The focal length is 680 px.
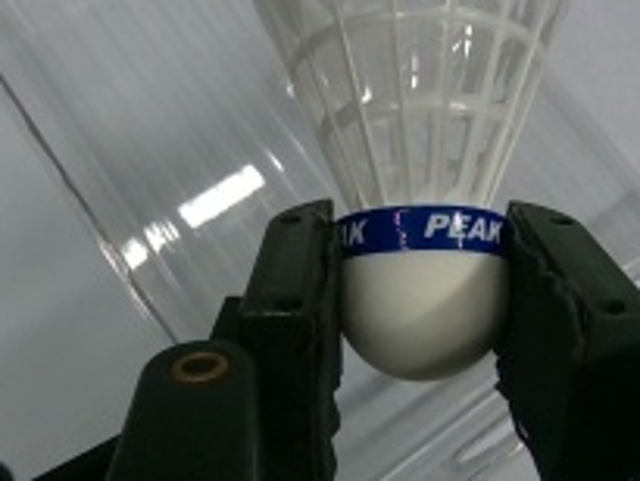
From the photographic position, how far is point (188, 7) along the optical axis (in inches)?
9.89

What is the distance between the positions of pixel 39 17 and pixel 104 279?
10.2 centimetres

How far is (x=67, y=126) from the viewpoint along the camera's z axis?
0.785ft

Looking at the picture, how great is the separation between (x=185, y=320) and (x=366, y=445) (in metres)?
0.070

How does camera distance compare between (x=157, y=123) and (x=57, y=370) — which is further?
(x=157, y=123)

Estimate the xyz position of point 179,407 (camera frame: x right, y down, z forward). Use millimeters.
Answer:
(-14, 16, 67)

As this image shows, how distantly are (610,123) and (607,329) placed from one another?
191 mm

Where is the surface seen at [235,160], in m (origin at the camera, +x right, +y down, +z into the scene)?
(-0.029, -0.027, 0.236)

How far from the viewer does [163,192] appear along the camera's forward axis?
23.3 centimetres

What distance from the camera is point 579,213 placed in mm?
230

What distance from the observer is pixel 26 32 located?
0.248 m

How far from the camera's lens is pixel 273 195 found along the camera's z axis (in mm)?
233

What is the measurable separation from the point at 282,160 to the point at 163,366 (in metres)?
0.168

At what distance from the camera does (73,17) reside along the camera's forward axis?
0.821ft

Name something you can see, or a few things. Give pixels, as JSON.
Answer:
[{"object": "clear tray", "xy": [163, 223]}]

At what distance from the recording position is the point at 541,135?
0.781ft

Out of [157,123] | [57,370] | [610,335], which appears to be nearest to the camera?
[610,335]

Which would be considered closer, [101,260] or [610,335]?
[610,335]
